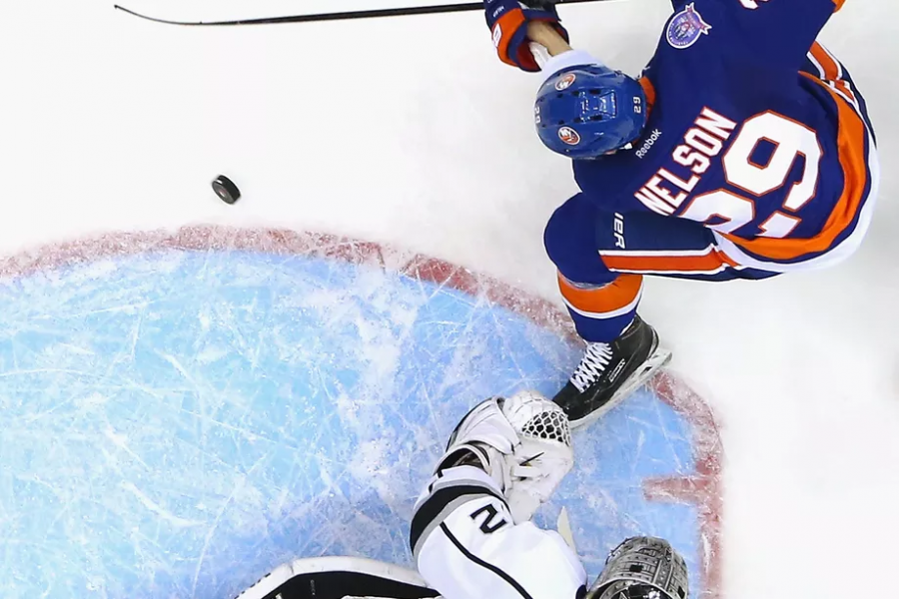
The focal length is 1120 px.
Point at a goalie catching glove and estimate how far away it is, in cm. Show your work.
Position in the image: (515, 448)
Edges: (459, 422), (566, 473)
Span in the image = √((566 - 459)² + (473 - 422)²) = 119 px
Real span ≈ 27.5 cm
Distance = focal length · real span / span in the image = 1120 · 27.5 / 119 = 258.8 cm
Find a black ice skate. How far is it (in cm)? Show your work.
Position in the image: (611, 372)
Edges: (565, 412), (657, 334)
Span in the image = √((657 - 565)² + (412 - 334)²) = 121 px
Real span ≈ 31.0 cm
Distance = focal length · real span / span in the image = 1120 · 31.0 / 121 = 286.9 cm
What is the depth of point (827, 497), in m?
2.88
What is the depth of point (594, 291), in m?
2.64
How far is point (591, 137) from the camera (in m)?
2.06
